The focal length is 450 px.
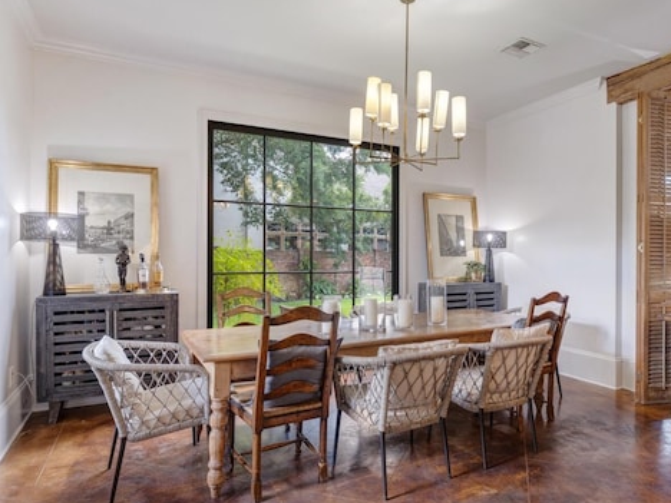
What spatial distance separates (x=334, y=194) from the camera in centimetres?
489

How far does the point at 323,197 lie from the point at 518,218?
2.31 meters

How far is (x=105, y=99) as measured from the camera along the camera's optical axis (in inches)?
159

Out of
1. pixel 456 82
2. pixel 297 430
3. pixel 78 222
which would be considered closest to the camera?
pixel 297 430

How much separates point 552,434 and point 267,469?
1.94m

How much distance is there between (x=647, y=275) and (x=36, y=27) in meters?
5.27

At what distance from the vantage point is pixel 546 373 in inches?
129

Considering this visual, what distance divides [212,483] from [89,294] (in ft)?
6.34

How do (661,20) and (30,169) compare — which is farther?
(30,169)

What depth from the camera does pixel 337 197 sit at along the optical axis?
490cm

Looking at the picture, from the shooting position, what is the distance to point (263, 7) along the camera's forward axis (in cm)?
325

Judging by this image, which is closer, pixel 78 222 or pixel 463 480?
pixel 463 480

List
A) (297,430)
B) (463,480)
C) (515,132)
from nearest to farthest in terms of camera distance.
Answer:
1. (463,480)
2. (297,430)
3. (515,132)

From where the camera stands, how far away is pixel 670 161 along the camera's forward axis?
378 centimetres

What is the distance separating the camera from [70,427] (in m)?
3.42

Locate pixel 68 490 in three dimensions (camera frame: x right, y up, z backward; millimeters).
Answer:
(-1392, -1260, -2475)

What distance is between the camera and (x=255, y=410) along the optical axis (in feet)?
7.39

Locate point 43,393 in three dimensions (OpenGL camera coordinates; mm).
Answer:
(-2065, -1018, -3409)

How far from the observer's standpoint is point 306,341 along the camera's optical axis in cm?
226

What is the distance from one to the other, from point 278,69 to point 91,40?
4.86 feet

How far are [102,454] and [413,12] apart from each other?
11.7ft

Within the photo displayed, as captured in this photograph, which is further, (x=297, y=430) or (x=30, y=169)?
(x=30, y=169)

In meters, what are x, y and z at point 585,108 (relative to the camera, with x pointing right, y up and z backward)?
(2.50, 1.43, -4.32)
